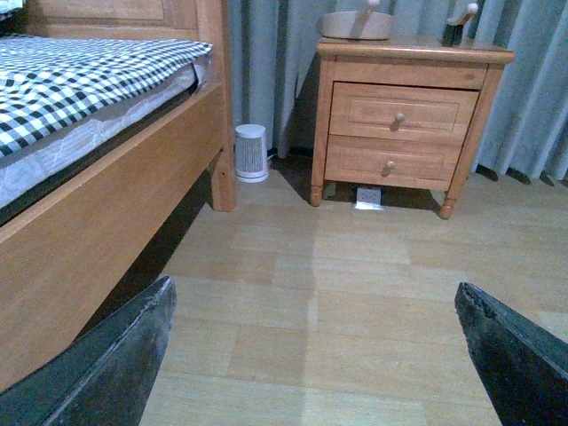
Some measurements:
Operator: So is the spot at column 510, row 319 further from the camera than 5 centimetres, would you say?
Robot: Yes.
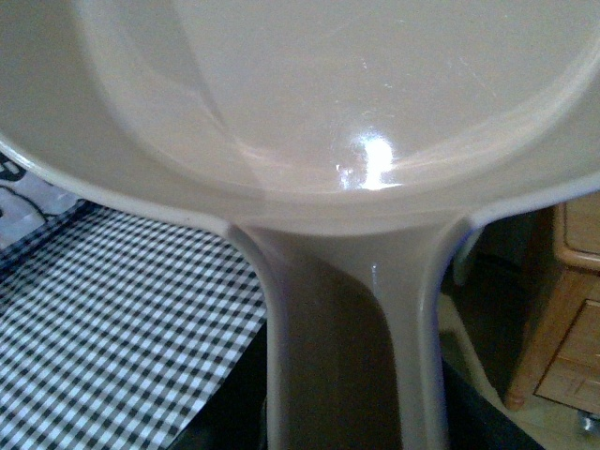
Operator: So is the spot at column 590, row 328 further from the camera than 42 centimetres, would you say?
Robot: Yes.
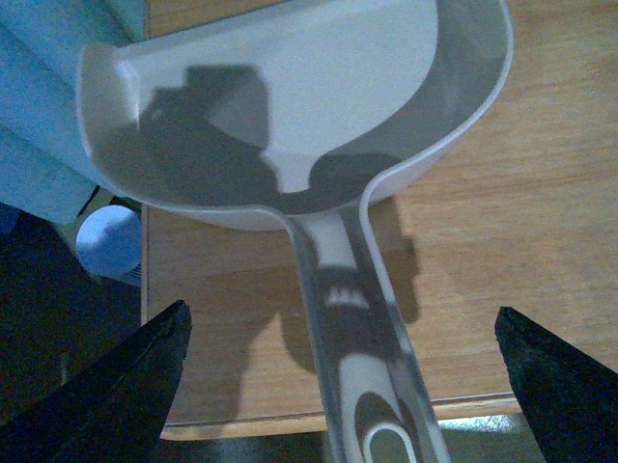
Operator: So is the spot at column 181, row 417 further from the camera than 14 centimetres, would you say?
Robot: Yes.
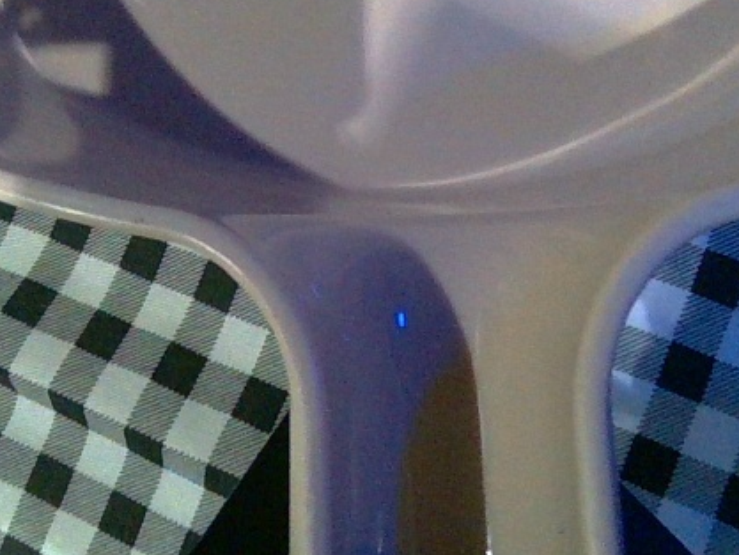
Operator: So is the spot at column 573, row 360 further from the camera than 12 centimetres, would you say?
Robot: No.
